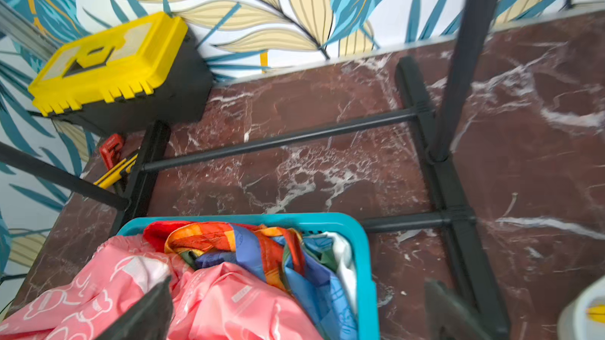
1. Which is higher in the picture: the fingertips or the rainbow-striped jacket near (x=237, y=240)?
The rainbow-striped jacket near (x=237, y=240) is higher in the picture.
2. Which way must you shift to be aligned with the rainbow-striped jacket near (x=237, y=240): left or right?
Looks like left.
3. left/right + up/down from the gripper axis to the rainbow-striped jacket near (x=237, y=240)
The gripper should go 0.061 metres left and 0.106 metres down.
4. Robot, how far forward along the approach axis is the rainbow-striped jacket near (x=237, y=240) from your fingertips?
About 0.130 metres, forward only.
